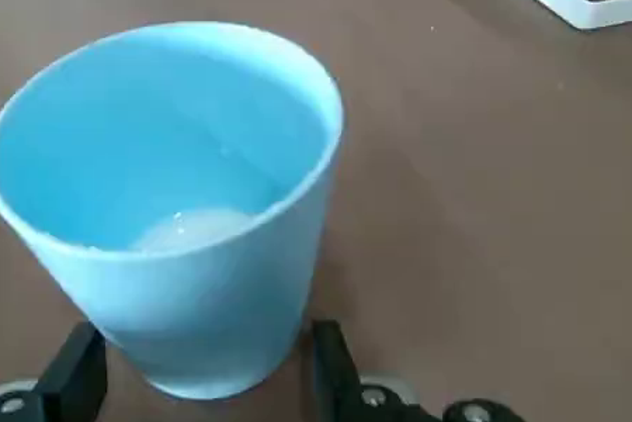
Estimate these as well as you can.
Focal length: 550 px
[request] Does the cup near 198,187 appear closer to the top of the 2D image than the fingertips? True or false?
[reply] True.
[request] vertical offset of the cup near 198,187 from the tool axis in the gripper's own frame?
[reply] Up: 40 mm.
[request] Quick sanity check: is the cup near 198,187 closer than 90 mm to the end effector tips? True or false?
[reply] True.
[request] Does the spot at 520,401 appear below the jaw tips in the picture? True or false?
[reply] True.
